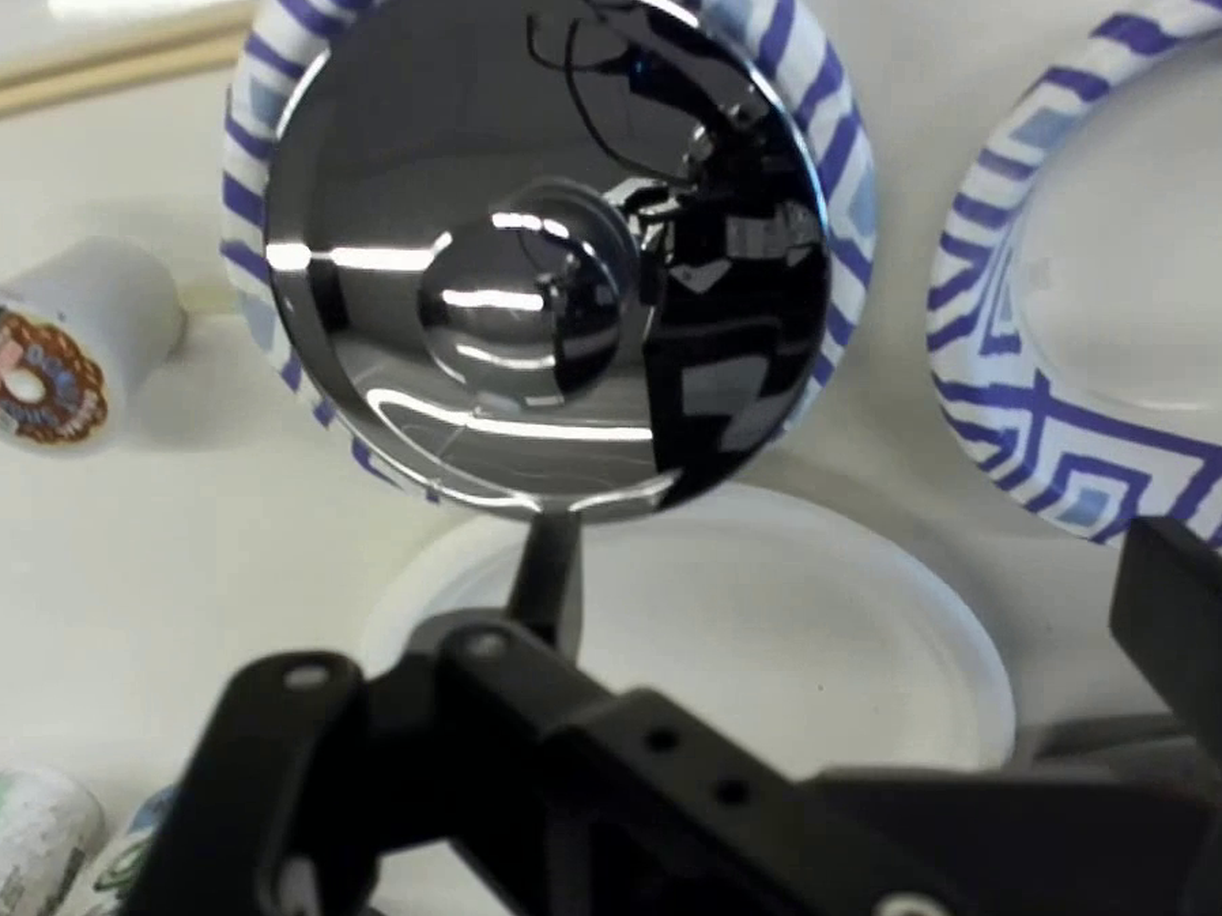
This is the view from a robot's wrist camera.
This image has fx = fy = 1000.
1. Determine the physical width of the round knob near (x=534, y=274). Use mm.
Somewhere near 53 millimetres.
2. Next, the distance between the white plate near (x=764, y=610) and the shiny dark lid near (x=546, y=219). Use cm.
Around 16.2 centimetres.
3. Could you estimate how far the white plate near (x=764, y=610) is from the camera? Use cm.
That's 33.3 centimetres.
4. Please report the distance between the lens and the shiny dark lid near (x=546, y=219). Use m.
0.225 metres or so.
